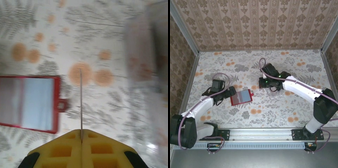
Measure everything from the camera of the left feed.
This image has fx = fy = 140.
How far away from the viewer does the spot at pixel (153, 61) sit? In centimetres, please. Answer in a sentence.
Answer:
From the lens, the spot at pixel (153, 61) is about 16.1 centimetres away.
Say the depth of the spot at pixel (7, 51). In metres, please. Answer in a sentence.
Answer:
From the lens, the spot at pixel (7, 51) is about 0.294 metres away.
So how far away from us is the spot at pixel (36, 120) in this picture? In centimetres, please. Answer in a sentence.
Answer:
The spot at pixel (36, 120) lies at roughly 26.2 centimetres from the camera.
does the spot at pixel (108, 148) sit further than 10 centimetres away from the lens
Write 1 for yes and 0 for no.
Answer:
0
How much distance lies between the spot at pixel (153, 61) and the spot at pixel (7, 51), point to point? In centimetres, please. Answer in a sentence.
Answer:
As the crow flies, the spot at pixel (153, 61) to the spot at pixel (7, 51) is 28.5 centimetres.
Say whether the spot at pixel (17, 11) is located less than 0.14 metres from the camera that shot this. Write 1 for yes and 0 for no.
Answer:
0
